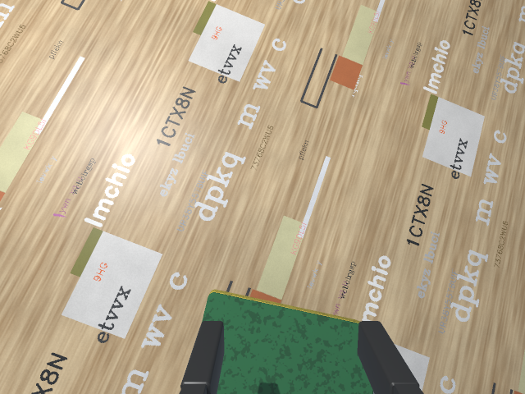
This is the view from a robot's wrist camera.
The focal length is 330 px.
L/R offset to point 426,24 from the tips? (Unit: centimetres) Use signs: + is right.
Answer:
13.1
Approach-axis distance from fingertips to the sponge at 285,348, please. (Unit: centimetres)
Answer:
5.3
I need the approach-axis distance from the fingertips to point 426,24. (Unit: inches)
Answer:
7.7
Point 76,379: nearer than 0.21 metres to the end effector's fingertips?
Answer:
Yep
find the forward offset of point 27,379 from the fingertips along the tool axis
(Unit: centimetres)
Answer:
5.8
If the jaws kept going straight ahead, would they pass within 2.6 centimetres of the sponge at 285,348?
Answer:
Nope
